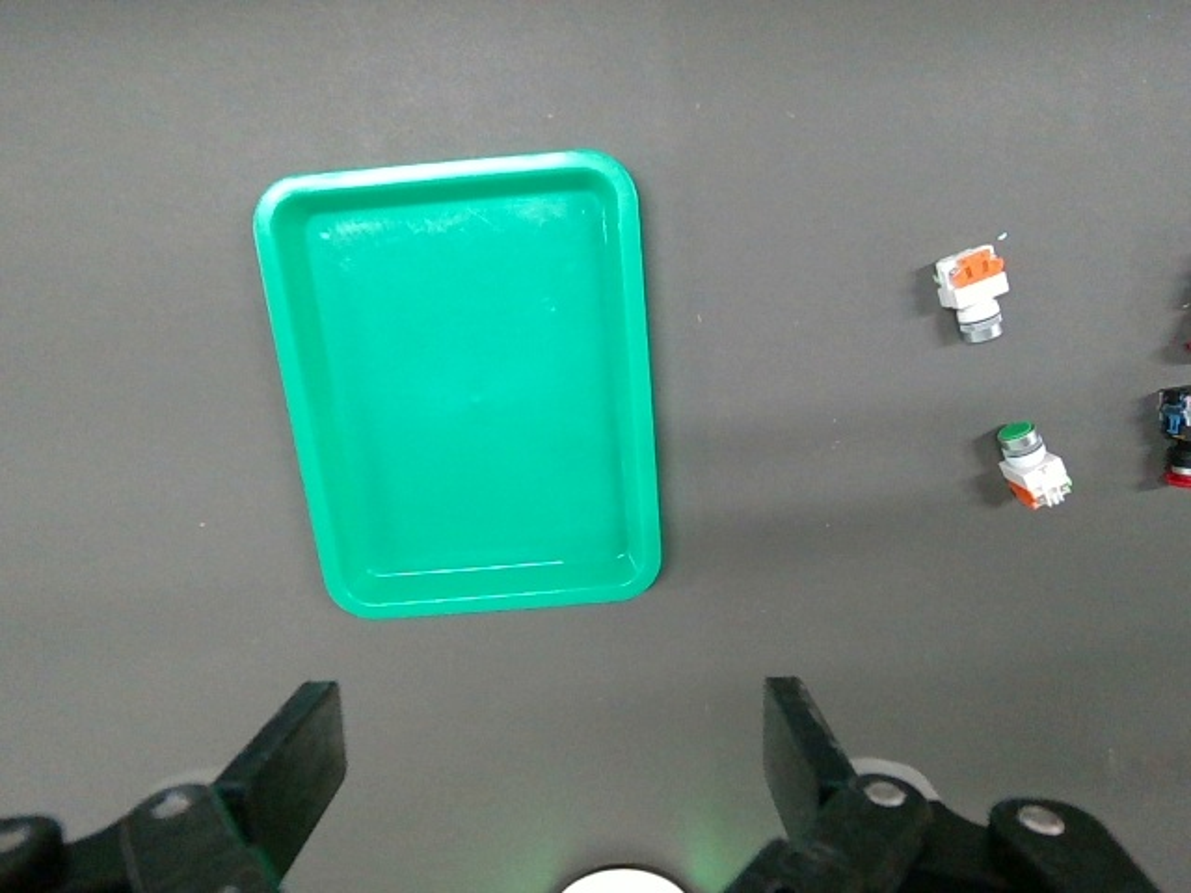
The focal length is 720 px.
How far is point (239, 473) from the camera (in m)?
0.567
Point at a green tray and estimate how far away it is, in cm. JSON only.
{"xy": [449, 173], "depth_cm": 48.9}
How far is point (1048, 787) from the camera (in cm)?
64.7
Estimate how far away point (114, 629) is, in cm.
60.3
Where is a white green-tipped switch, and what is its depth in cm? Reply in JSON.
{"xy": [1026, 464], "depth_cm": 53.6}
